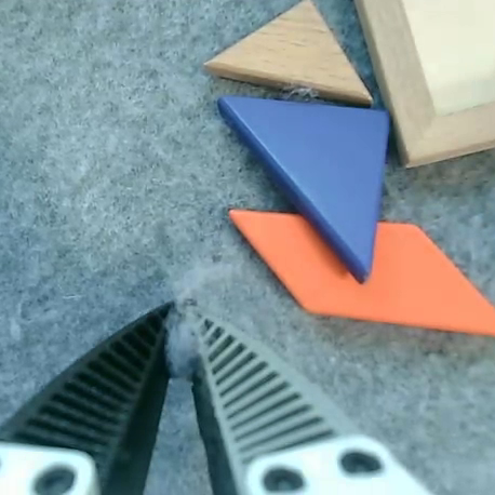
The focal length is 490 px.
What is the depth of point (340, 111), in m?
0.129
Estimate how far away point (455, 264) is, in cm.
12.6
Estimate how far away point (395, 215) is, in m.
0.131
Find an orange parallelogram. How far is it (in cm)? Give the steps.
Pixel: (395, 284)
Edge pixels: (365, 320), (378, 222)
Size in pixels = sqrt((378 - 365)^2 + (320 - 222)^2) = 99 px
Physical size ≈ 2.5 cm
Distance from the camera = focal length * physical size / size in pixels = 490 * 2.5 / 99 = 12.4 cm
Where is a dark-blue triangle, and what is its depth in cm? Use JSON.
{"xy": [323, 166], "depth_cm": 12.4}
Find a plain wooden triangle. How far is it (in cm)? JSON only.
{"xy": [296, 53], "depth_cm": 13.3}
